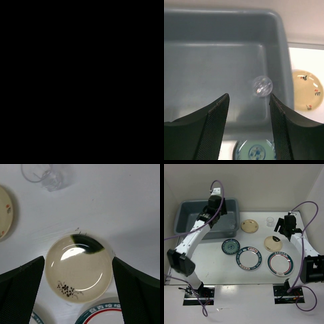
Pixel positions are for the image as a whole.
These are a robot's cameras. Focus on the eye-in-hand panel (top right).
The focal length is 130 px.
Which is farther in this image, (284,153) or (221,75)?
(221,75)

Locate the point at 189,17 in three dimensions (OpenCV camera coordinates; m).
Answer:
(-0.160, -0.184, 0.397)

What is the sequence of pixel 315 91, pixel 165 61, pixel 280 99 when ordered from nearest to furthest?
pixel 280 99 → pixel 315 91 → pixel 165 61

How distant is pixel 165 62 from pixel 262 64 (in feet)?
1.172

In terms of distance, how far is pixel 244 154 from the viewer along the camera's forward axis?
1.317 feet

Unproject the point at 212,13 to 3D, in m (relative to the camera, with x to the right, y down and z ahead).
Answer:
(-0.089, -0.192, 0.384)

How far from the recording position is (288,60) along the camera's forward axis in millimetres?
348

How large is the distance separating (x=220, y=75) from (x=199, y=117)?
1.324ft

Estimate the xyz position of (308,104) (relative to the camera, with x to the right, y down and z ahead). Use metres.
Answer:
(0.229, 0.086, 0.449)

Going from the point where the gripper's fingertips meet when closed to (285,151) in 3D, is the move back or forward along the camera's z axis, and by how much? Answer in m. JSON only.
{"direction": "back", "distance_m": 0.076}

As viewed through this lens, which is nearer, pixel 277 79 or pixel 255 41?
pixel 277 79

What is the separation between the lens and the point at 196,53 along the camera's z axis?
508 millimetres

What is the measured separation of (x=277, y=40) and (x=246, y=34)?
0.146 m

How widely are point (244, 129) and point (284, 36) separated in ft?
0.932

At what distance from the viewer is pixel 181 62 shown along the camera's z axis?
1.630 ft

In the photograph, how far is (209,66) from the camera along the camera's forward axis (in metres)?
0.492

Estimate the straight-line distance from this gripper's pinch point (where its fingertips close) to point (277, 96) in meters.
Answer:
0.238

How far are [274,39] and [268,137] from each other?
0.278 meters

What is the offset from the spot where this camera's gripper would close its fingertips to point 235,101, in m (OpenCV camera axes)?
(-0.035, 0.057, 0.303)

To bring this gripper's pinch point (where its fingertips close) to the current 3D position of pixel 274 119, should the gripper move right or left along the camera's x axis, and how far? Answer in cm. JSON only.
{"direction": "right", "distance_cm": 1.9}

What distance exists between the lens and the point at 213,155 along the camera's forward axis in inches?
3.67

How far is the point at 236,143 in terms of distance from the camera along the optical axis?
0.412 meters

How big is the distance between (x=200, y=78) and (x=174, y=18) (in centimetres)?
20.0

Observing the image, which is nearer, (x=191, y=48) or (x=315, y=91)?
(x=315, y=91)

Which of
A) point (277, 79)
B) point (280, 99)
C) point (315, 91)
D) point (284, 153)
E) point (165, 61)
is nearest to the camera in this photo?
point (284, 153)

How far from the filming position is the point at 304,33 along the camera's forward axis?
0.481 m

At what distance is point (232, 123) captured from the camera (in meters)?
0.428
